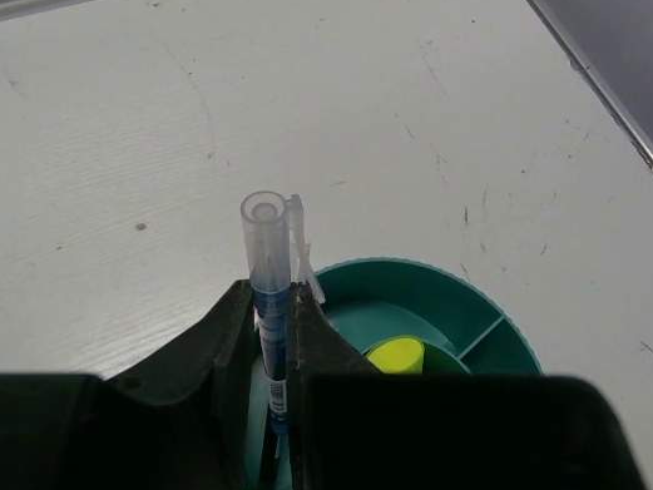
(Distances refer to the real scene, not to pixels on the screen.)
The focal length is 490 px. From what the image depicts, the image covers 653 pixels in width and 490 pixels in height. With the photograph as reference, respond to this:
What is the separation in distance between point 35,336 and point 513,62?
427mm

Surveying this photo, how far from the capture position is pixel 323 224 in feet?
1.153

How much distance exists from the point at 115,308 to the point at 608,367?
0.329m

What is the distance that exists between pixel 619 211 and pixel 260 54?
30.7cm

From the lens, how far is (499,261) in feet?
1.181

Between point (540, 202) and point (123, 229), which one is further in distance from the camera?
point (540, 202)

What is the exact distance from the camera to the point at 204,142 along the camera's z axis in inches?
14.29

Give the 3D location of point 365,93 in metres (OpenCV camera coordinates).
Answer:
(0.031, -0.122, 0.398)

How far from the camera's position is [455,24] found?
1.440 ft

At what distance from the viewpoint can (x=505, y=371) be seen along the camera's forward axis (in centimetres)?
26.3

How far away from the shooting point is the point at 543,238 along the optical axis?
371 mm

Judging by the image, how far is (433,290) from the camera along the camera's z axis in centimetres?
26.5

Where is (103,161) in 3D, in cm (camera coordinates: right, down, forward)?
(-16.3, -6.1, 34.6)

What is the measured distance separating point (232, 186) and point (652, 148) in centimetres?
35.0

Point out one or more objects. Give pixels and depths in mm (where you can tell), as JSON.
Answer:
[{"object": "teal tub", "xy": [449, 278], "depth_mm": 247}, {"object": "blue pen", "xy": [265, 246]}]

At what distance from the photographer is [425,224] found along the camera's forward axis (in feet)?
1.189

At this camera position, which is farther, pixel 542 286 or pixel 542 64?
pixel 542 64

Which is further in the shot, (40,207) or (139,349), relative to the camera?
(40,207)
